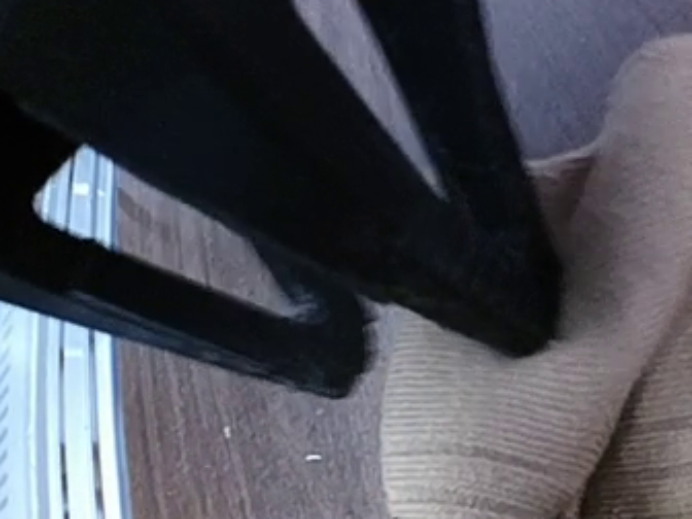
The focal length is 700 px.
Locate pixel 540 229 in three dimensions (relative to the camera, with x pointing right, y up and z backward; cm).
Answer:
(2.6, 0.4, -9.0)

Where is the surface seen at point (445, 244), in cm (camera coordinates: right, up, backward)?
(1.0, 0.2, -7.2)

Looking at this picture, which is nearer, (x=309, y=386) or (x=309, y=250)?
(x=309, y=250)

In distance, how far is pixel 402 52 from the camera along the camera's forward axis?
84mm

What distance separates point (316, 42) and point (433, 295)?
32 mm

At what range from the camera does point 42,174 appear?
0.291 ft

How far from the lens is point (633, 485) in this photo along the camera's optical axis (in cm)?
8.4

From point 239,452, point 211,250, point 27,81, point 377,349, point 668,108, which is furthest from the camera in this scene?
point 211,250

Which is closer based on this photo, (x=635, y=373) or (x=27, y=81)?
(x=27, y=81)

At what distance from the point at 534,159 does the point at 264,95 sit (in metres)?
0.075

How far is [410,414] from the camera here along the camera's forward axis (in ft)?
0.300

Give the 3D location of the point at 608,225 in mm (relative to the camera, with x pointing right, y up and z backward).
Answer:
(35, 4, -88)

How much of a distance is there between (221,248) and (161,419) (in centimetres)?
5.0

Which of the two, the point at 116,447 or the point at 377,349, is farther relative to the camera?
the point at 116,447

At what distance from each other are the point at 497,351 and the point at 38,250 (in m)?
0.061

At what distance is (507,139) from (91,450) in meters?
0.184

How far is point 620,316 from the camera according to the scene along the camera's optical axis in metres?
0.085

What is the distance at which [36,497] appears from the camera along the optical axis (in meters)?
0.241

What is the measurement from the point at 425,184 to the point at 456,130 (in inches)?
0.75

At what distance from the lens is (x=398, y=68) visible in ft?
0.281

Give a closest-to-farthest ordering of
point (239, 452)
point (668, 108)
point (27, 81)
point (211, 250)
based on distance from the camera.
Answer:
point (27, 81) → point (668, 108) → point (239, 452) → point (211, 250)

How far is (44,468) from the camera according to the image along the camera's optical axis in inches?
9.52

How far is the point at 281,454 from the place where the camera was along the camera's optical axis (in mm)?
144
